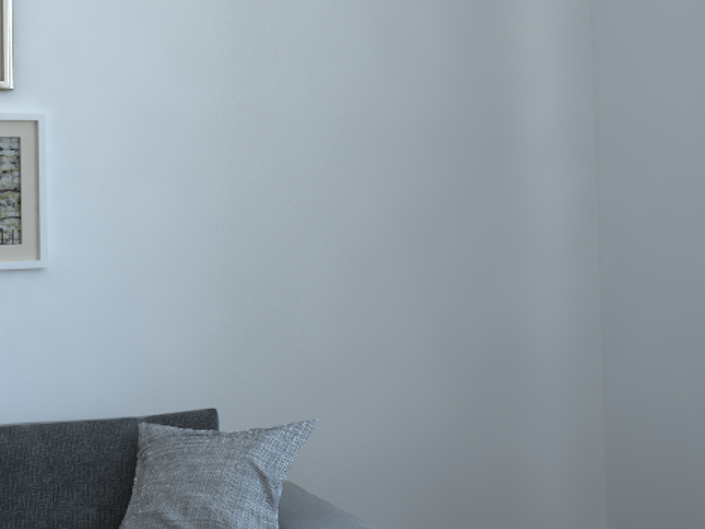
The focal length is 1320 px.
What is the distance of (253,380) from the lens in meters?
3.74

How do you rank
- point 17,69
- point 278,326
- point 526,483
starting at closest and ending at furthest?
point 17,69, point 278,326, point 526,483

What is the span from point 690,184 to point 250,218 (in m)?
1.23

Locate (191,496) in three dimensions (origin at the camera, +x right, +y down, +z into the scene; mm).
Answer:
(-350, 509, 2999)

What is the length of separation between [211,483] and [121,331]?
75 cm

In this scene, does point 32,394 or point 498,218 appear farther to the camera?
point 498,218

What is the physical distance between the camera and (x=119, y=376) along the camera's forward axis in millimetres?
3612

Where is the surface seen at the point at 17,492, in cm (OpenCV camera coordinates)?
(-75, 51, 311)

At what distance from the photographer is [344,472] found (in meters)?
3.83

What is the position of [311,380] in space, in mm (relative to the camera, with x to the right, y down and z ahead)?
(-111, 327, 3795)

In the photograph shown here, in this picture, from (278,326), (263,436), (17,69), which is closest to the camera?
(263,436)

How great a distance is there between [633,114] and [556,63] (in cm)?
32

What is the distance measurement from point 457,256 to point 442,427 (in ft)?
1.66

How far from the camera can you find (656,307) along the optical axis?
381cm

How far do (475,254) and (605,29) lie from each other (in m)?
0.81

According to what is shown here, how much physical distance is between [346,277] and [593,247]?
82cm

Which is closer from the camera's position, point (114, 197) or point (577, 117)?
point (114, 197)

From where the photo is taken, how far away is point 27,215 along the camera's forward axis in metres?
3.51

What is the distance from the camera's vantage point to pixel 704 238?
3572mm

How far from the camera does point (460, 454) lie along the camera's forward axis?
3.96m

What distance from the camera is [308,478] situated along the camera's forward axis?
3795 mm

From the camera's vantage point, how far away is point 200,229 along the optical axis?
368cm

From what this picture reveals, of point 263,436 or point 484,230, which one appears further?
point 484,230
